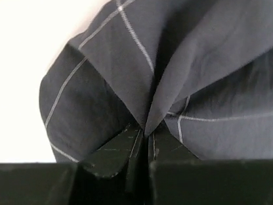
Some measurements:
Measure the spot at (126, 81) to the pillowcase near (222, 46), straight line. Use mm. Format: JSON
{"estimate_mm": 58}
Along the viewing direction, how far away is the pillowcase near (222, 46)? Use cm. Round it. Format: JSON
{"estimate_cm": 14}
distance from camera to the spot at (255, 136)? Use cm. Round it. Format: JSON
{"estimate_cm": 16}
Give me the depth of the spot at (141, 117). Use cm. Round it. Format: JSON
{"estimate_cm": 13}
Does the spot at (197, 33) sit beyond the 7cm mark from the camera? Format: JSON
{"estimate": true}
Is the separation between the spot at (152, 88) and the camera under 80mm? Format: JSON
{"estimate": false}
